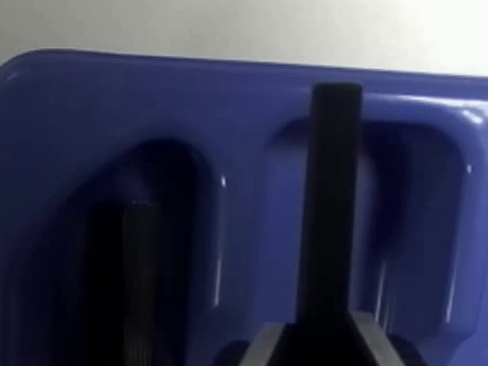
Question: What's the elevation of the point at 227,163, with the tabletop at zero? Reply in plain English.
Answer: Measured up from the tabletop, the point at 227,163 is at 0.048 m.

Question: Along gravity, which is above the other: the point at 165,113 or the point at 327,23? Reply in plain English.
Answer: Of the point at 165,113 and the point at 327,23, the point at 165,113 is higher.

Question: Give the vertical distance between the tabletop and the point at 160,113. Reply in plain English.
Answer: Relative to the tabletop, the height of the point at 160,113 is 0.049 m.

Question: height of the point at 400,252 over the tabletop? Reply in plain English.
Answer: The point at 400,252 is 0.023 m above the tabletop.

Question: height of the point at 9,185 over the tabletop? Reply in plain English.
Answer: The point at 9,185 is 0.049 m above the tabletop.

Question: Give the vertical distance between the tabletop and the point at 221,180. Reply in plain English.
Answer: Measured up from the tabletop, the point at 221,180 is at 0.048 m.

